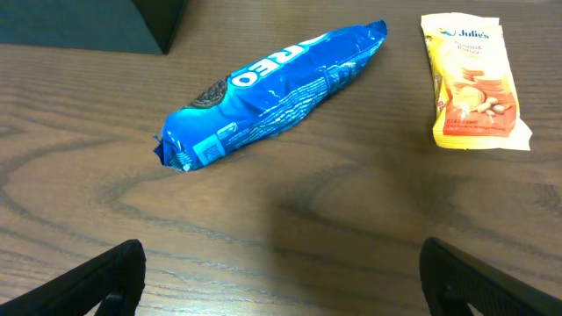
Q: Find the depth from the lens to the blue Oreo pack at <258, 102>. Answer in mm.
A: About 192 millimeters
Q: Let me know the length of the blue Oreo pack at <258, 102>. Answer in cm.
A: About 17.2 centimeters
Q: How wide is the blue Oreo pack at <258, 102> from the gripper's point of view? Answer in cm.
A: About 5.2 centimeters
